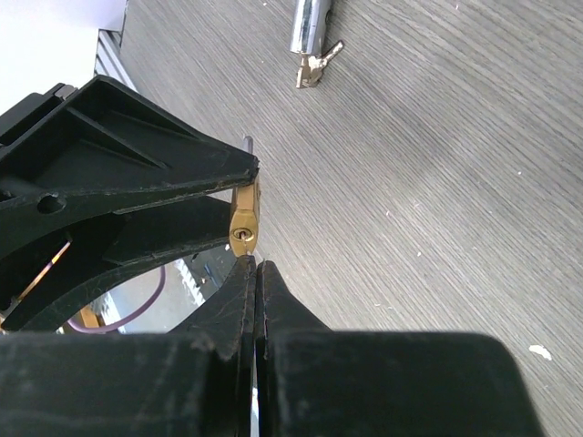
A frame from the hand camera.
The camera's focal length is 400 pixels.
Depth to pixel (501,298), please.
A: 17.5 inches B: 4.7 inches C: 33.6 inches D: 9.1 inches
D: 9.1 inches

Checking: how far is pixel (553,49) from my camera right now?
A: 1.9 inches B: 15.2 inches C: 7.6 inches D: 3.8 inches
C: 7.6 inches

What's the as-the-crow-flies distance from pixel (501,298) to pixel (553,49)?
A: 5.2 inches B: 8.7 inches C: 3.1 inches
A: 5.2 inches

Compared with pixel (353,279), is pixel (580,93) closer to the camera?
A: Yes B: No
A: Yes

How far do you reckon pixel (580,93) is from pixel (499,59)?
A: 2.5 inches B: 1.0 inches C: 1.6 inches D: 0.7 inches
C: 1.6 inches

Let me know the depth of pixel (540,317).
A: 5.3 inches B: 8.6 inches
B: 8.6 inches

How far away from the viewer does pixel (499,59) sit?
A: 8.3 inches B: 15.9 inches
A: 8.3 inches

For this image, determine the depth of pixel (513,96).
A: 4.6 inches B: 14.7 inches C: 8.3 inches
C: 8.3 inches

